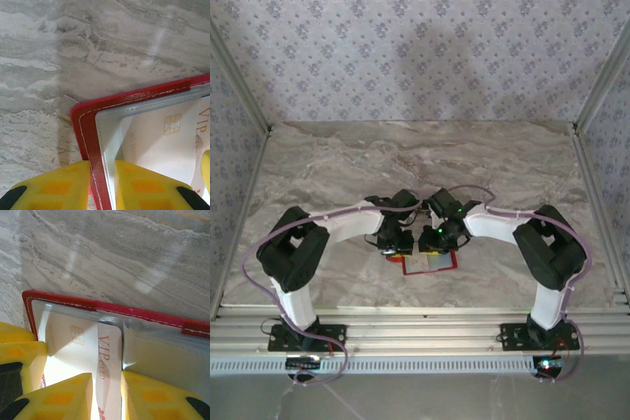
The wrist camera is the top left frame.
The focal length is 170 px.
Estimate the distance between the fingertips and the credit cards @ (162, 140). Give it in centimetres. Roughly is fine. 4
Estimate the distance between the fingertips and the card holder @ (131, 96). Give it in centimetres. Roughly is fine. 4
